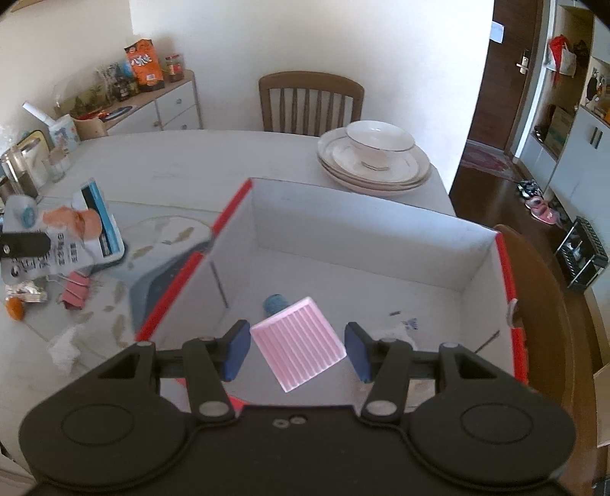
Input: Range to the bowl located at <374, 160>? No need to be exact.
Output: I'd say 17 inches.
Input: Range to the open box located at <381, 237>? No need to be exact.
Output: I'd say 12 inches.
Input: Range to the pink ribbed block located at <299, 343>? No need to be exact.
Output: I'd say 6 inches.
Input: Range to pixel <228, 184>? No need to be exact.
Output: I'd say 19 inches.
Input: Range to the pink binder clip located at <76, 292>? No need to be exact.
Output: I'd say 12 inches.
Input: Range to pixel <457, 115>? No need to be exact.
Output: I'd say 38 inches.
